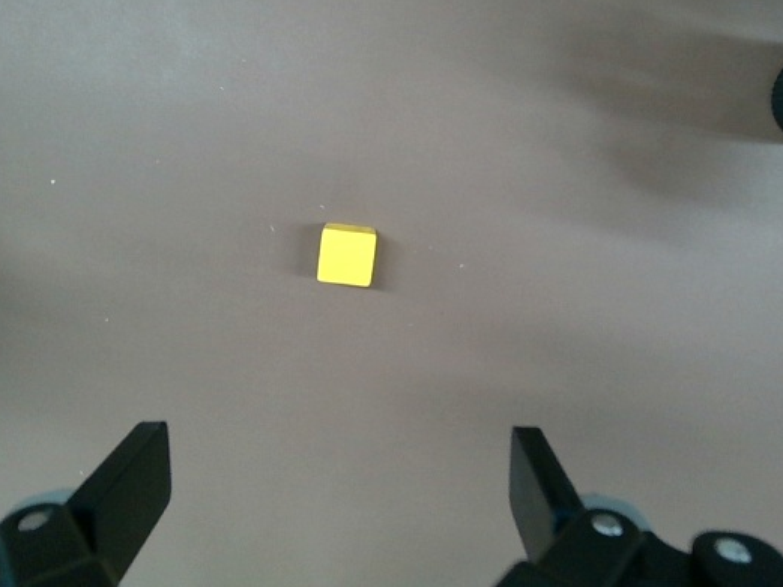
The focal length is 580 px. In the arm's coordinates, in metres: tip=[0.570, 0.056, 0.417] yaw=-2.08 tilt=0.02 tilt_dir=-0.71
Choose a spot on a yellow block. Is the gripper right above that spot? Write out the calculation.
Yellow block: at (347, 245)
Spot straight below the gripper: (366, 256)
Offset right in the image ≈ -0.017 m
Offset up in the image ≈ 0.010 m
Image right, in the arm's axes = (cos(yaw), sin(yaw)) = (cos(-2.08), sin(-2.08)) = (-0.487, -0.873)
Image up, in the arm's axes = (-sin(yaw), cos(yaw)) = (0.873, -0.487)
Move = offset right · image right + offset up · image up = -0.017 · (-0.487, -0.873) + 0.010 · (0.873, -0.487) = (0.017, 0.010) m
Target = tip + move = (0.570, 0.056) + (0.017, 0.010) = (0.587, 0.066) m
Distance to move = √(0.017² + 0.010²) = 0.01972 m
Lined up (within 0.02 m)? 0.01972 < 0.02, so yes
